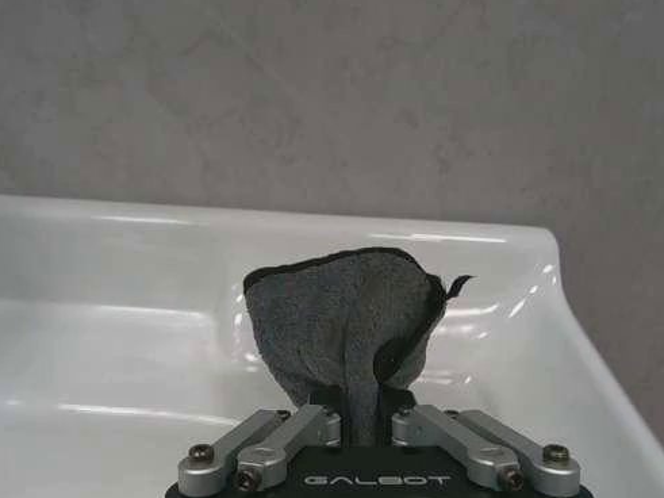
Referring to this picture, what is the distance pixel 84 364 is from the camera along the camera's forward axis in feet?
1.05

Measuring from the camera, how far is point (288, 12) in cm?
30.5

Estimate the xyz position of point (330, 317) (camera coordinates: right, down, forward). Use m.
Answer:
(-0.001, 0.024, 0.187)

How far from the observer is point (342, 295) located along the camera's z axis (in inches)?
7.41

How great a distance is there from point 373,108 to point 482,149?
74 mm

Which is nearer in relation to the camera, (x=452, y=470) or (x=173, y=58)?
(x=452, y=470)

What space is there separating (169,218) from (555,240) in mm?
247

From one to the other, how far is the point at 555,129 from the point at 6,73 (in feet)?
1.11

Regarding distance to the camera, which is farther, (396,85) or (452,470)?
(396,85)

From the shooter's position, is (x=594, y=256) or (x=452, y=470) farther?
(x=594, y=256)

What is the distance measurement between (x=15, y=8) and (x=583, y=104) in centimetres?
33.8

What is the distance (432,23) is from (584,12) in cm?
8.5

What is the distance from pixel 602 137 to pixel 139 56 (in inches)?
11.28

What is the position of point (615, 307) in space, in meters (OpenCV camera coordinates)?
(0.212, 0.044, 0.392)

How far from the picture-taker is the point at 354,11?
30.4cm

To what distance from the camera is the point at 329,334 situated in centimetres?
18.5

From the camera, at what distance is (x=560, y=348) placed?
28.0 centimetres

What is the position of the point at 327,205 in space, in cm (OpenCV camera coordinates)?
(-0.3, -2.9, 35.8)

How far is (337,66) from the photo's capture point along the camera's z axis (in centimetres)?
31.8

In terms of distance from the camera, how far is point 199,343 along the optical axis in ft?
1.11

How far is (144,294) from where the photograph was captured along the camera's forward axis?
1.169 feet
